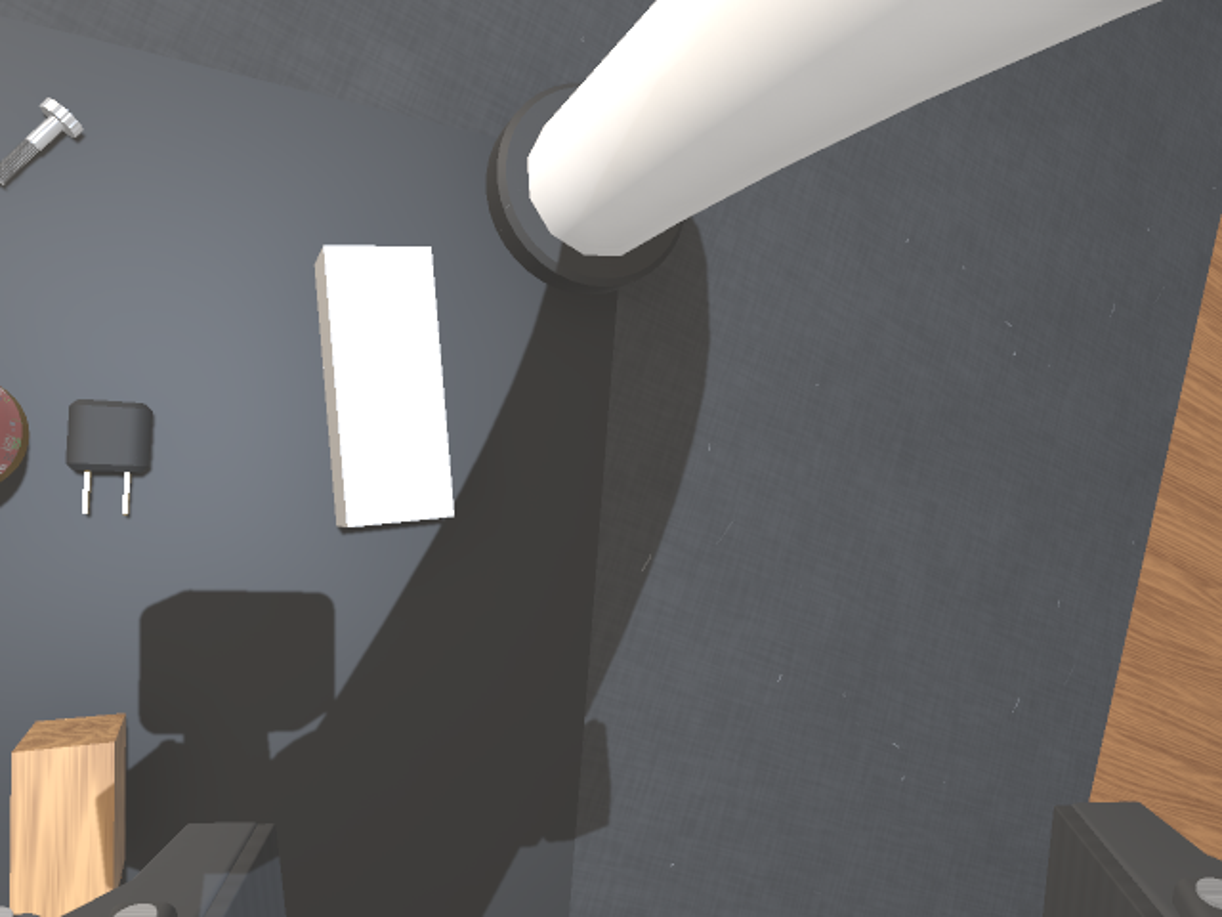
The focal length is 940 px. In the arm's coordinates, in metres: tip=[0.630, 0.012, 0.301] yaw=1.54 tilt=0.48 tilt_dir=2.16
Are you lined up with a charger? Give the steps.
Charger: at (109, 442)
Spot straight below the gripper: (354, 628)
Gap right in the picture ≈ -0.086 m
Gap up in the picture ≈ 0.074 m
Picture right, in the arm's axes = (cos(yaw), sin(yaw)) = (cos(1.54), sin(1.54)) = (0.031, 1.000)
Picture up, in the arm's axes = (-sin(yaw), cos(yaw)) = (-1.000, 0.031)
Move = gap right × picture right + gap up × picture up = -0.086 × (0.031, 1.000) + 0.074 × (-1.000, 0.031) = (-0.077, -0.084) m
New position = tip + move = (0.630, 0.012) + (-0.077, -0.084) = (0.553, -0.072) m
Length of the move = √((-0.077)² + (-0.084)²) = 0.114 m
Lined up (within 0.02 m)? 0.114 ≥ 0.02, so no
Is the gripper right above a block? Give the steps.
Block: at (382, 384)
Spot straight below the gripper: (354, 628)
Gap right in the picture ≈ 0.007 m
Gap up in the picture ≈ 0.095 m
Picture right, in the arm's axes = (cos(yaw), sin(yaw)) = (cos(1.54), sin(1.54)) = (0.031, 1.000)
Picture up, in the arm's axes = (-sin(yaw), cos(yaw)) = (-1.000, 0.031)
Move = gap right × picture right + gap up × picture up = 0.007 × (0.031, 1.000) + 0.095 × (-1.000, 0.031) = (-0.095, 0.010) m
New position = tip + move = (0.630, 0.012) + (-0.095, 0.010) = (0.535, 0.022) m
Length of the move = √((-0.095)² + 0.010²) = 0.096 m
Lined up (within 0.02 m)? 0.096 ≥ 0.02, so no
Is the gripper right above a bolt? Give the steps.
Bolt: at (39, 138)
Spot straight below the gripper: (354, 628)
Gap right in the picture ≈ -0.109 m
Gap up in the picture ≈ 0.183 m
Picture right, in the arm's axes = (cos(yaw), sin(yaw)) = (cos(1.54), sin(1.54)) = (0.031, 1.000)
Picture up, in the arm's axes = (-sin(yaw), cos(yaw)) = (-1.000, 0.031)
Move = gap right × picture right + gap up × picture up = -0.109 × (0.031, 1.000) + 0.183 × (-1.000, 0.031) = (-0.186, -0.103) m
New position = tip + move = (0.630, 0.012) + (-0.186, -0.103) = (0.444, -0.091) m
Length of the move = √((-0.186)² + (-0.103)²) = 0.213 m
Lined up (within 0.02 m)? 0.213 ≥ 0.02, so no
